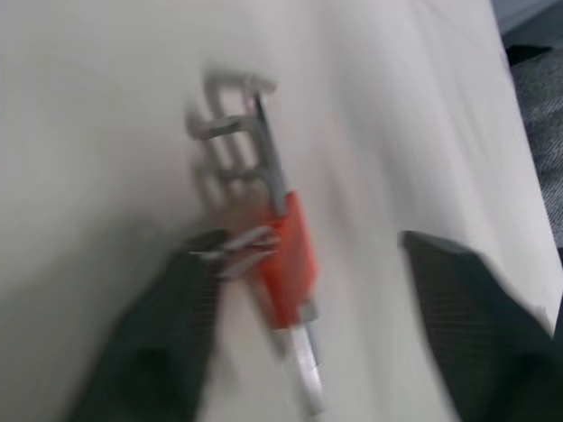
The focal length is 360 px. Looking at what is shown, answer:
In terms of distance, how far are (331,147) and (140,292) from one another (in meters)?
0.108

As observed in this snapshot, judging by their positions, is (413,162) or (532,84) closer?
(413,162)

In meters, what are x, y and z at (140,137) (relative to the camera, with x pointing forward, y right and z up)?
(0.093, -0.037, 0.019)

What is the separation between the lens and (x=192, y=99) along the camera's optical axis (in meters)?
0.109

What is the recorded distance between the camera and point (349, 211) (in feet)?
0.531

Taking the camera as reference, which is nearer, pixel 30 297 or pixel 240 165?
pixel 30 297

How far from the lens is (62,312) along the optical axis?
74 millimetres

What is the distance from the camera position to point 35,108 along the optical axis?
76 millimetres

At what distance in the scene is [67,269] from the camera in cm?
7.5

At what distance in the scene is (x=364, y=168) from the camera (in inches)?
7.11

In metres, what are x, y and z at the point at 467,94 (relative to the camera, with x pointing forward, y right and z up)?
(0.370, 0.196, 0.123)

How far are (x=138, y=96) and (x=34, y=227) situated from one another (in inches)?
1.69

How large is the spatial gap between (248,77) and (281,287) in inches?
2.99

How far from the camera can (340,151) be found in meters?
0.167

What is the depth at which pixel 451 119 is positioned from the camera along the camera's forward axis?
308 mm

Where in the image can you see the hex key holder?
(290, 259)

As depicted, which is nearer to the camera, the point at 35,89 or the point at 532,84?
the point at 35,89

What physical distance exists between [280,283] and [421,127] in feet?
0.648
